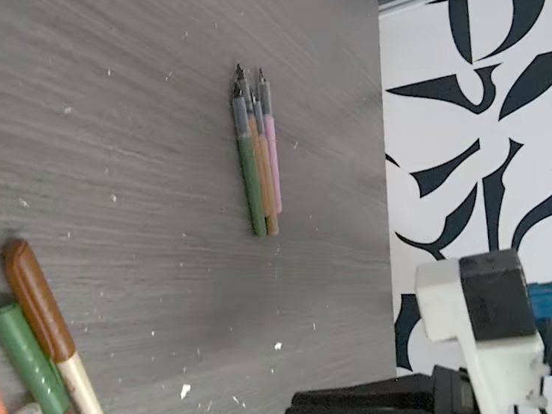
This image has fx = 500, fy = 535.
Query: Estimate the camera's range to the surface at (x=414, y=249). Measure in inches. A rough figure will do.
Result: 34 in.
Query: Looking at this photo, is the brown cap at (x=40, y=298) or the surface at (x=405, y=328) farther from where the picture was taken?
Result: The surface at (x=405, y=328).
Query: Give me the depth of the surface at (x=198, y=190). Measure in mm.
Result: 365 mm.
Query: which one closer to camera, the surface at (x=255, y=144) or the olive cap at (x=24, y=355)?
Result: The olive cap at (x=24, y=355).
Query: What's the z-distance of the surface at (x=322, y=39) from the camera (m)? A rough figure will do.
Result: 0.62 m.
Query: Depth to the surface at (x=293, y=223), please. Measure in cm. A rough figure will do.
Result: 51 cm.
